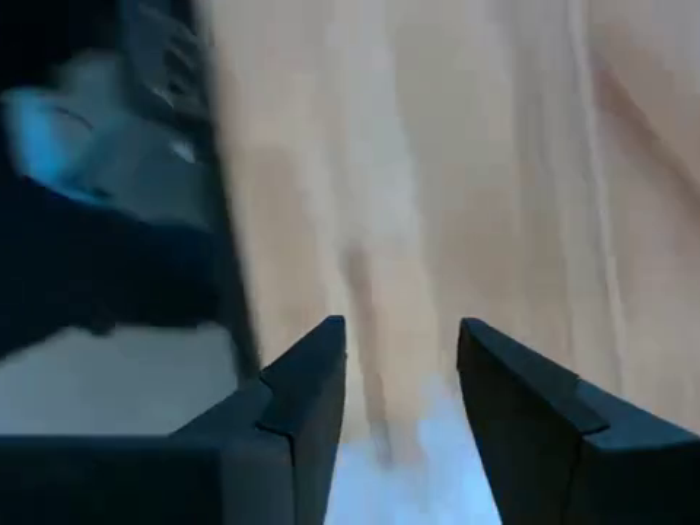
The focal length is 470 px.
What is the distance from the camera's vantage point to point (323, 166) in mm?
225

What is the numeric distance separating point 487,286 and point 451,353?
3.8cm

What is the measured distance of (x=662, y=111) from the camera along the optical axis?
182mm

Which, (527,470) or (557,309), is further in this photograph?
(557,309)

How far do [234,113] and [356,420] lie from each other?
169 millimetres

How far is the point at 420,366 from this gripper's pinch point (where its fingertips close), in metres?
0.13

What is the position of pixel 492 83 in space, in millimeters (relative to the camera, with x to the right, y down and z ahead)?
(60, -76, 197)

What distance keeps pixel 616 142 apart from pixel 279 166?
150 mm

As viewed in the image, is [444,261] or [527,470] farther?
[444,261]

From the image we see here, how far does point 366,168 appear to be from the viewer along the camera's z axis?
0.22m

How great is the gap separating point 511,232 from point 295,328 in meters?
0.12

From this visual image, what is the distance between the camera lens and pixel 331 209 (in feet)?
0.75

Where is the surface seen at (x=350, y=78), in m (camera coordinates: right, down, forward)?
(0.000, -0.083, 0.212)

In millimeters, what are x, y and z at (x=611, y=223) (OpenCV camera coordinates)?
(112, -17, 196)

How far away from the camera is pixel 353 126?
21.7 cm

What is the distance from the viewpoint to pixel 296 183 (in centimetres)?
23.1

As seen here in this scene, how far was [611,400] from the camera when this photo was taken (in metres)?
0.07

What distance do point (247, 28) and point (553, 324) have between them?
0.20 meters

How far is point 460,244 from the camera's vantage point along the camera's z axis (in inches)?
8.51

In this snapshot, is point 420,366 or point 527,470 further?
point 420,366

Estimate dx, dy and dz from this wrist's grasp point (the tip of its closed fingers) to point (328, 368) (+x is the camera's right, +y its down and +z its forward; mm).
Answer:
(-19, -1, -29)

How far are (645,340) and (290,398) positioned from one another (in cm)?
19.5

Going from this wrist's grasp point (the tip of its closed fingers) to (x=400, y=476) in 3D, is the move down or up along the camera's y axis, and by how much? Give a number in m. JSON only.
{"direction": "down", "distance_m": 0.096}

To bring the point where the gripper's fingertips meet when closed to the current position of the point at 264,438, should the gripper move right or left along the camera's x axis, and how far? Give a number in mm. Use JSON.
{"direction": "left", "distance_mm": 26}

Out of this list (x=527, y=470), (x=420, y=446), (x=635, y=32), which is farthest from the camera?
(x=420, y=446)

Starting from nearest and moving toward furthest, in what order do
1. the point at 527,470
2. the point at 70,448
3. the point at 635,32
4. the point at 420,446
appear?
the point at 70,448 < the point at 527,470 < the point at 635,32 < the point at 420,446

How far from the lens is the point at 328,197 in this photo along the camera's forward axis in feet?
0.75
